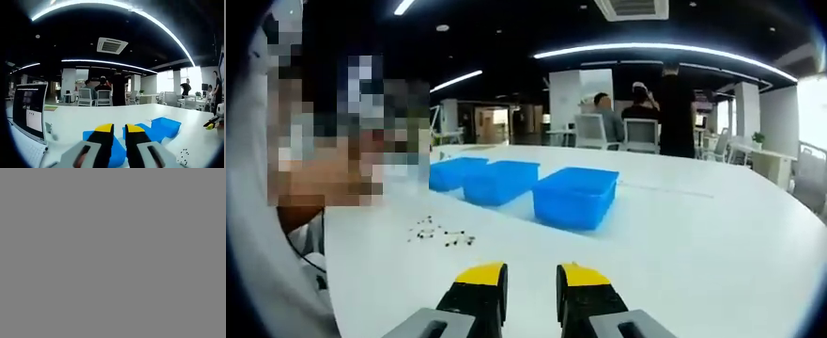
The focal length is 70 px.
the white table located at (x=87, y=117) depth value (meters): 0.5
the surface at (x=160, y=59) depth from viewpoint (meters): 3.2
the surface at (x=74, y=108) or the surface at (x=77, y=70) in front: surface at (x=74, y=108)
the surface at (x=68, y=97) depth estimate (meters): 3.4
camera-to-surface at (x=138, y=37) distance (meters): 1.7
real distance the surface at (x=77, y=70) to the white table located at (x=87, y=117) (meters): 3.8
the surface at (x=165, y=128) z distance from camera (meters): 0.3
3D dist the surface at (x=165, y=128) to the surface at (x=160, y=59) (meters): 4.0
